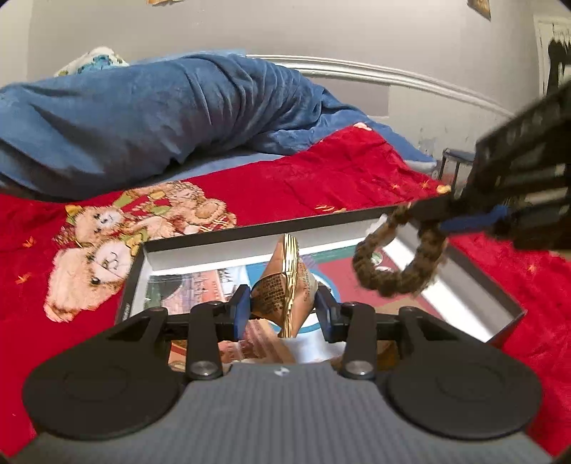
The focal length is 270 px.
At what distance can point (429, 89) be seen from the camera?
118.1 cm

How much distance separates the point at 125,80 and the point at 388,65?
1206 millimetres

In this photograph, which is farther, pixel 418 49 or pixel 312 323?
pixel 418 49

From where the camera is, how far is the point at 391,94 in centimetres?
116.0

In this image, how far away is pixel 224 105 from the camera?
58.6 cm

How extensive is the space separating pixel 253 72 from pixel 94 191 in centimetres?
47.8

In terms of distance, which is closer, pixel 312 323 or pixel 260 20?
pixel 312 323

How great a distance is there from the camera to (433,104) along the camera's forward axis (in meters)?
1.228

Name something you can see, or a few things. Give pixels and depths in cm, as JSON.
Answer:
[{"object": "rumpled blue velvet duvet", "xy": [160, 111], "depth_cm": 48.2}, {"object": "crinkled orange-and-gold foil snack packet", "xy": [283, 285], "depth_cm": 13.2}]

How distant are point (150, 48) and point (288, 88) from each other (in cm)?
69.3

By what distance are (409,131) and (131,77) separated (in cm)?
133.7

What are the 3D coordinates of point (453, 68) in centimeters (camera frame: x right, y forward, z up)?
(103.5, 114.7, 96.6)

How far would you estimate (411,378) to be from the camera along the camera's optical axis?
5.1 centimetres

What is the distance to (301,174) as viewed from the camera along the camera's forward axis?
54.5cm

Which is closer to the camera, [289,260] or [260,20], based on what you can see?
[289,260]

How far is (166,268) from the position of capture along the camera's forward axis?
0.877 ft

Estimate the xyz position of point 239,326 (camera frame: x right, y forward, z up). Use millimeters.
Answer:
(-17, 100, -39)

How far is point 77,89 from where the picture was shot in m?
0.372
